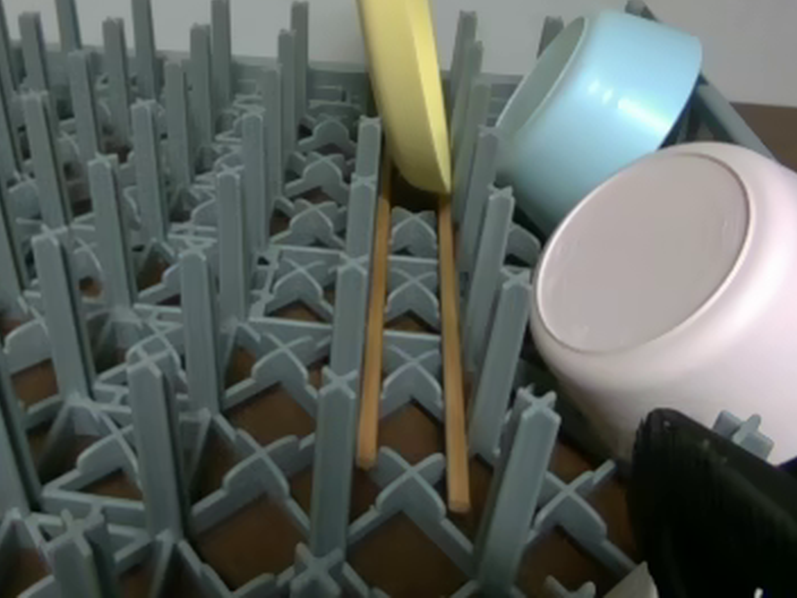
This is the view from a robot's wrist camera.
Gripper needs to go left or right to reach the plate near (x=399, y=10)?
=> right
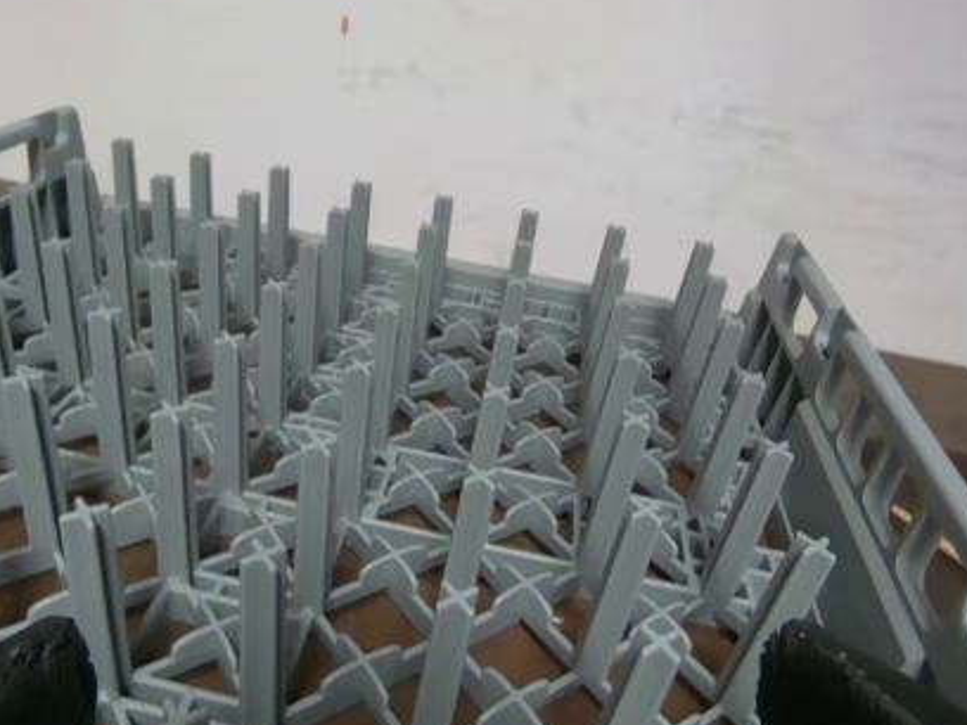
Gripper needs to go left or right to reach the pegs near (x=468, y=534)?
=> right
